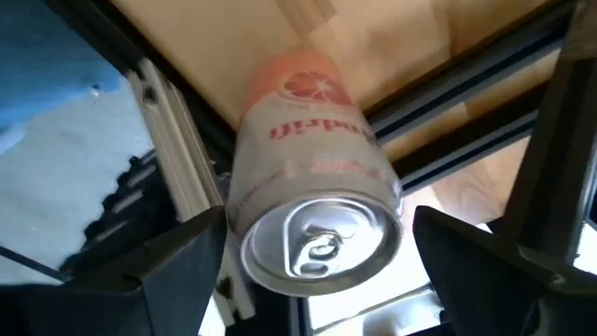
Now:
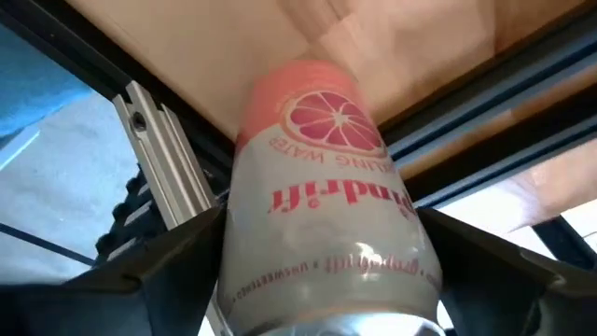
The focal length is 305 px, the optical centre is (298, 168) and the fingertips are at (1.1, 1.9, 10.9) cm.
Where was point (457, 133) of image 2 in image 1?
[422, 121]
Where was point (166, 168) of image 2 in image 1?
[175, 142]
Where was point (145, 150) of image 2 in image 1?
[155, 121]
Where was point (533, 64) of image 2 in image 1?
[478, 65]
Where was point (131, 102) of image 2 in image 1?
[144, 77]
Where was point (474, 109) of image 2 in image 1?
[435, 101]
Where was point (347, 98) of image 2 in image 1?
[329, 75]
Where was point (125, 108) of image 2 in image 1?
[138, 82]
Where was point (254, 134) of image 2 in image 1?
[256, 100]
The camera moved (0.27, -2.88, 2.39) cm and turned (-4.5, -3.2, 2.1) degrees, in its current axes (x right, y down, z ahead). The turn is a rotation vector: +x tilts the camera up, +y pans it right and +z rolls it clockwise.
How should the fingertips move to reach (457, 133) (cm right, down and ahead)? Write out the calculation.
In image 1: (422, 121)
Lens distortion: small
With the camera's turn undone = (422, 121) rotated by (4.5, 3.2, -2.1) degrees = (442, 90)
Disparity in y = 90 - 133 = -43 px
Pixels from centre = 90 - 168 = -78 px
Depth = (focal length × move down - pixels from centre × move ahead) / disparity = (305 × (-2.88) - (-78) × 2.39) / (-43) = (-878.4 - (-186.42)) / (-43) = -691.98 / (-43) = 16.1 cm
Right of the camera = (x - centre x) × depth / focal length = (457 - 298) × 16.1 / 305 = 8.4 cm
Down from the camera = (y - centre y) × depth / focal length = (133 - 168) × 16.1 / 305 = -1.8 cm
Offset = (right, down, depth) - fingertips = (8.4, -1.8, 16.1) - (1.1, 1.9, 10.9) = (7.3, -3.7, 5.2) cm
If I closed now, would that point be between the fingertips? no
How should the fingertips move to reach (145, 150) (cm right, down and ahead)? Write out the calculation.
In image 1: (155, 121)
Lens distortion: small
With the camera's turn undone = (155, 121) rotated by (4.5, 3.2, -2.1) degrees = (171, 103)
Disparity in y = 103 - 150 = -47 px
Pixels from centre = 103 - 168 = -65 px
Depth = (focal length × move down - pixels from centre × move ahead) / disparity = (305 × (-2.88) - (-65) × 2.39) / (-47) = (-878.4 - (-155.35)) / (-47) = -723.05 / (-47) = 15.4 cm
Right of the camera = (x - centre x) × depth / focal length = (145 - 298) × 15.4 / 305 = -7.7 cm
Down from the camera = (y - centre y) × depth / focal length = (150 - 168) × 15.4 / 305 = -0.9 cm
Offset = (right, down, depth) - fingertips = (-7.7, -0.9, 15.4) - (1.1, 1.9, 10.9) = (-8.8, -2.8, 4.5) cm
If I closed now, would that point be between the fingertips? no
